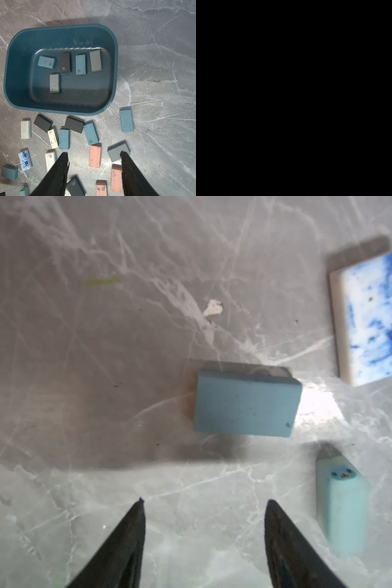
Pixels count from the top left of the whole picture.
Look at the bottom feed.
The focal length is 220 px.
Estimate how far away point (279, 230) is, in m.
0.080
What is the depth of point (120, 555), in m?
0.068
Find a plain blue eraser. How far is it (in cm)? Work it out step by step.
Location: (247, 399)
Endpoints: (196, 400), (297, 408)
Size in pixels = √((297 − 196)² + (408 − 400)²) = 101 px
True size ≈ 4.4 cm
Distance = focal length × true size ÷ size in pixels = 220 × 4.4 ÷ 101 = 9.6 cm
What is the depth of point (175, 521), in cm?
12.8
